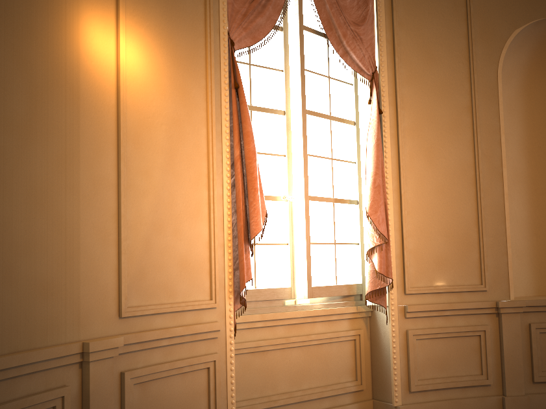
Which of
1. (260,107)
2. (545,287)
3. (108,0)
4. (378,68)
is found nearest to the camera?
(108,0)

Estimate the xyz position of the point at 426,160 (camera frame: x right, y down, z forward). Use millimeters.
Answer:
(1180, -338, 4406)

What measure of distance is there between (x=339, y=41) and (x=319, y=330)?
2.12 meters

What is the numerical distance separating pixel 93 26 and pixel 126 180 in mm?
756

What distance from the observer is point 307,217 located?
4.01 meters

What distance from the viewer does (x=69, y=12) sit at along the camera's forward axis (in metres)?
2.70

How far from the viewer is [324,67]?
4.33 m

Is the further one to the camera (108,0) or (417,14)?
(417,14)

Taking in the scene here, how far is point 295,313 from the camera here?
13.0 ft

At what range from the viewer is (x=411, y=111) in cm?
442

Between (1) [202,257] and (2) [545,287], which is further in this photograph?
(2) [545,287]

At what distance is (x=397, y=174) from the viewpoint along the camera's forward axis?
432 centimetres

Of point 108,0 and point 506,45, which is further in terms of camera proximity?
point 506,45

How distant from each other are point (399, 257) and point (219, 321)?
1.55 metres

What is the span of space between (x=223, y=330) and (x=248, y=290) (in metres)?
0.48

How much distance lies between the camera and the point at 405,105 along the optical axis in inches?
173

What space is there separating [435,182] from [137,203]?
2419 mm

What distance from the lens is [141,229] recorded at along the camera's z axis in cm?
300

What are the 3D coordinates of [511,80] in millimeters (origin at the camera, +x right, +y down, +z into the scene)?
(2067, -1081, 4994)

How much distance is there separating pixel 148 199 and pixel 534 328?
10.2 feet

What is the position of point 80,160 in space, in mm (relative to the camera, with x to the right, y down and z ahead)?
(-889, -203, 2692)

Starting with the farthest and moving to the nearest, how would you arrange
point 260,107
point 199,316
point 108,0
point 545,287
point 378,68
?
point 545,287 > point 378,68 > point 260,107 > point 199,316 > point 108,0

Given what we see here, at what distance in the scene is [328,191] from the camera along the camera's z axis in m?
4.23
